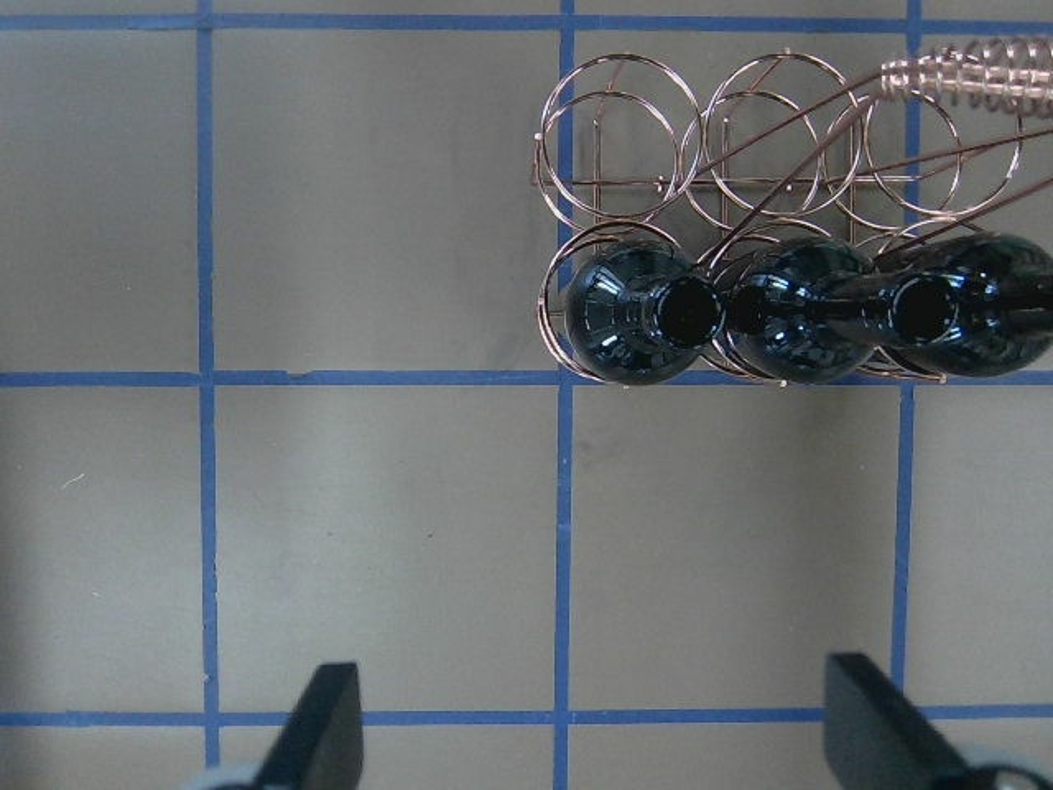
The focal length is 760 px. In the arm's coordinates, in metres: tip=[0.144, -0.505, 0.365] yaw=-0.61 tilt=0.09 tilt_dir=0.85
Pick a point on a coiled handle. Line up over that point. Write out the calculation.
Coiled handle: pixel (1004, 74)
Where the gripper would land: (544, 479)
Gap right in the image ≈ 0.116 m
Gap up in the image ≈ 0.142 m
Image right, in the arm's axes = (cos(yaw), sin(yaw)) = (cos(-0.61), sin(-0.61)) = (0.820, -0.573)
Image up, in the arm's axes = (-sin(yaw), cos(yaw)) = (0.573, 0.820)
Move = gap right × image right + gap up × image up = 0.116 × (0.820, -0.573) + 0.142 × (0.573, 0.820) = (0.176, 0.050) m
New position = tip + move = (0.144, -0.505) + (0.176, 0.050) = (0.320, -0.455) m
Distance to move = √(0.176² + 0.050²) = 0.183 m
Lined up already (within 0.02 m)? 0.183 ≥ 0.02, so no
